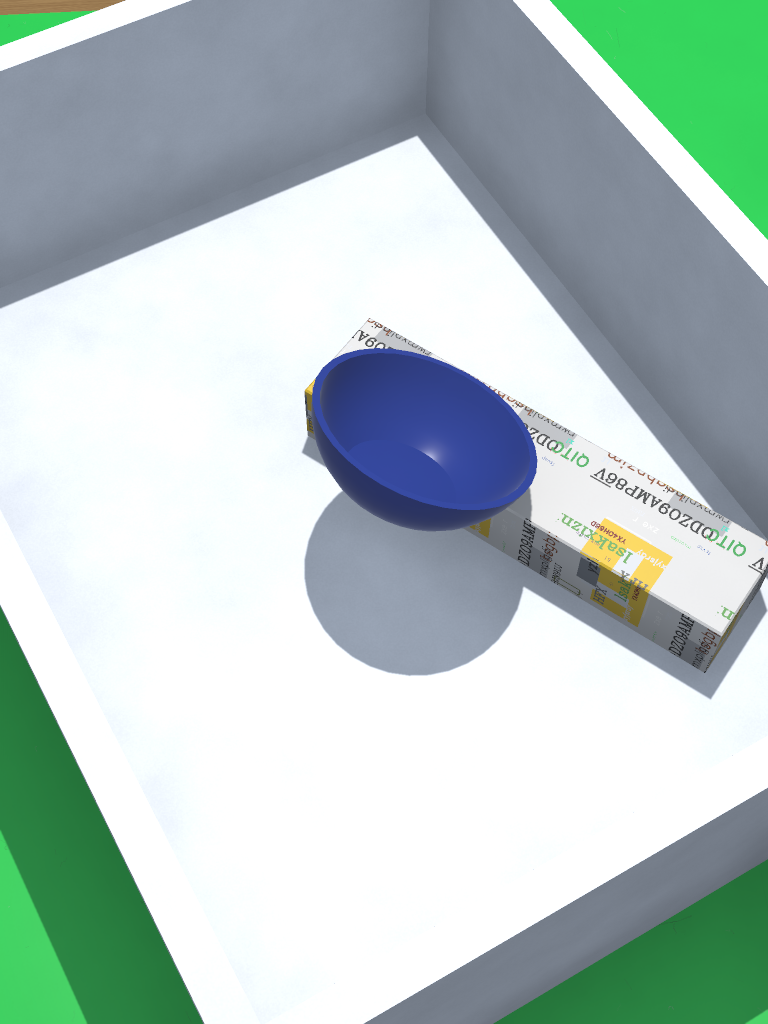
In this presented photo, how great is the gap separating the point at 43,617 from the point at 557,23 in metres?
0.321

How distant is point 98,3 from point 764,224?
127.8 centimetres

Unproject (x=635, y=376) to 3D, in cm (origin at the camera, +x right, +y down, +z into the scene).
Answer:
(11.1, -6.0, 65.4)

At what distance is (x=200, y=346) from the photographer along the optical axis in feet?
2.171

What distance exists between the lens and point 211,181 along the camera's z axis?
69.5cm

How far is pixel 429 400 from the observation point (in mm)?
591

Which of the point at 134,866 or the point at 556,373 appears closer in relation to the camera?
the point at 134,866

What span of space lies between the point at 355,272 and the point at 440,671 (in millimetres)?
204

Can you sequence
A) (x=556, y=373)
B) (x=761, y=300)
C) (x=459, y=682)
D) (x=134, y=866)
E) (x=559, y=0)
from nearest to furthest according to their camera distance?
(x=134, y=866), (x=761, y=300), (x=459, y=682), (x=556, y=373), (x=559, y=0)

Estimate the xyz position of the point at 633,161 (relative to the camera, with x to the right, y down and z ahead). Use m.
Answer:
(0.097, -0.136, 0.576)

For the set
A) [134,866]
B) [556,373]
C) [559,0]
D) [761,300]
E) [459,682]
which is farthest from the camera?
[559,0]

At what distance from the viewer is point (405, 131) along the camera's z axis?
0.729 meters

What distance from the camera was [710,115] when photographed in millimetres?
740

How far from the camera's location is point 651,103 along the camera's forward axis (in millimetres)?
744

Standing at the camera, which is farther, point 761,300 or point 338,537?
point 338,537

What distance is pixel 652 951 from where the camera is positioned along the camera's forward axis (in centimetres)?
52.9

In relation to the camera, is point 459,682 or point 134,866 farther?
point 459,682

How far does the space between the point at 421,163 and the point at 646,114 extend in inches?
6.60

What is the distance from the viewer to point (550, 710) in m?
0.573

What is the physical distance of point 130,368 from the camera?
2.150ft

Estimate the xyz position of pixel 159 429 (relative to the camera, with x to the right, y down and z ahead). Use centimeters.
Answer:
(-9.7, -3.6, 63.9)

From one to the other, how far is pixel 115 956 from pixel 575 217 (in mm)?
355

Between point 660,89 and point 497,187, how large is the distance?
4.60 inches
